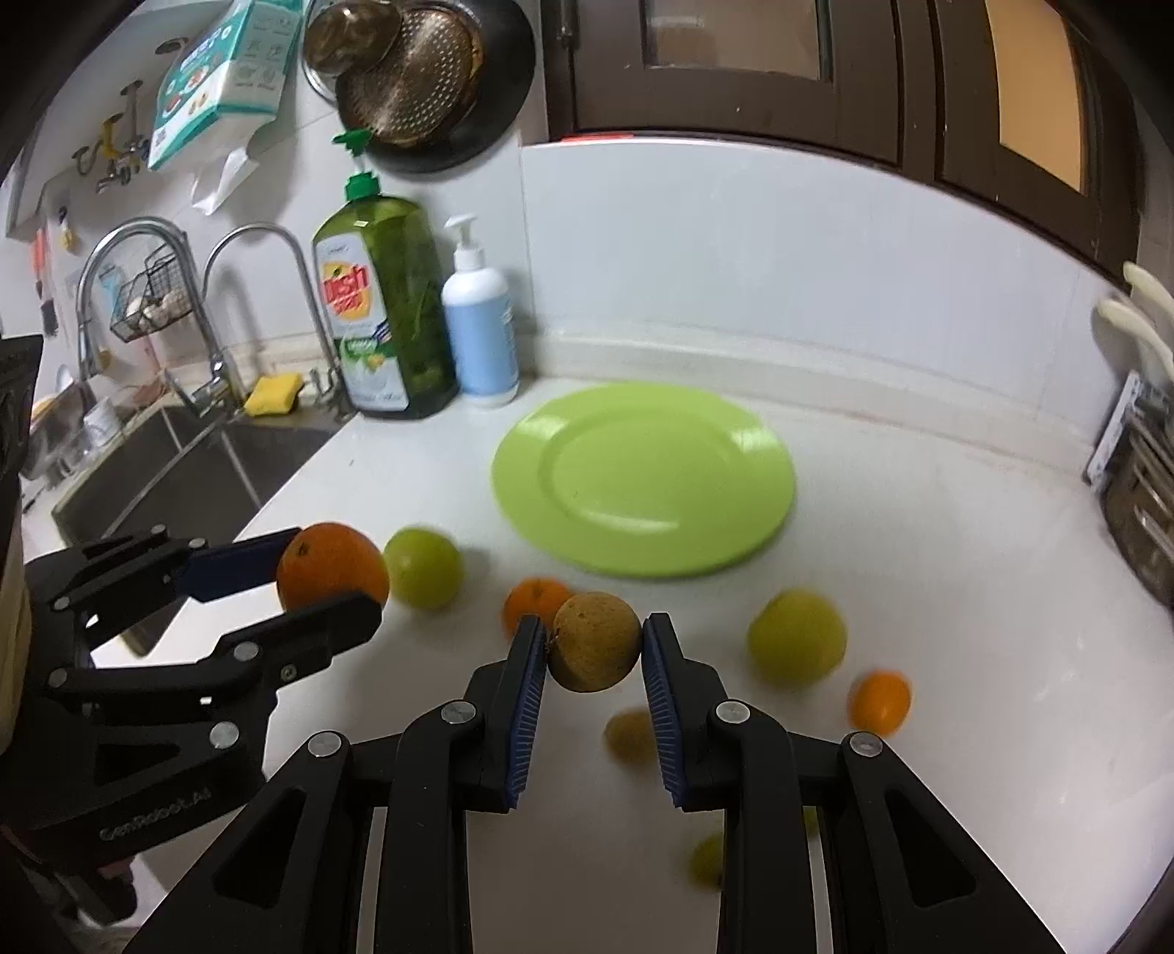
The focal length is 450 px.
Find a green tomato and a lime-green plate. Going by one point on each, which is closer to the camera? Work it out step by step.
Green tomato: at (425, 568), depth: about 22.9 cm
Lime-green plate: at (617, 478), depth: about 33.1 cm
Comparison: 22.9 < 33.1
Closer: green tomato
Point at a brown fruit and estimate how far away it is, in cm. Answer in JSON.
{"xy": [593, 647], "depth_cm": 11.0}
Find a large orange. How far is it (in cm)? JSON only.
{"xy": [328, 561], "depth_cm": 12.4}
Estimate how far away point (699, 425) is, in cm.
36.8
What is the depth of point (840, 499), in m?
0.310
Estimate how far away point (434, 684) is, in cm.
21.7
